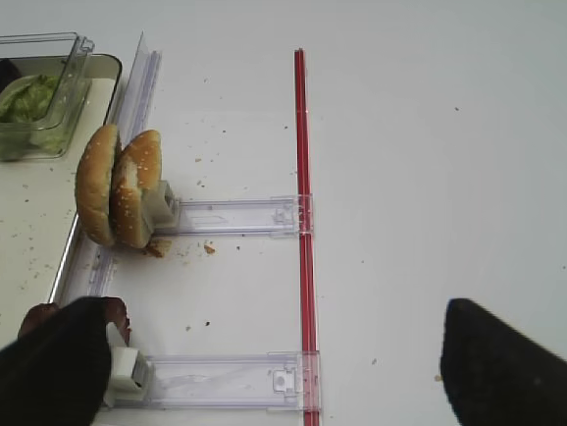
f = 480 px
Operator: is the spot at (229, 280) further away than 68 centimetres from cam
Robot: no
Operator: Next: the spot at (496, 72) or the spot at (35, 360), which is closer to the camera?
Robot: spot at (35, 360)
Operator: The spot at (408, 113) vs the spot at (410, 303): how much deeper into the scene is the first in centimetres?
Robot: 11.8
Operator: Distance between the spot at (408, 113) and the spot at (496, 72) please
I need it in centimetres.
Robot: 11.7
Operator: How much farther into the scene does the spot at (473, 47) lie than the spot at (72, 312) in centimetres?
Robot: 43.0
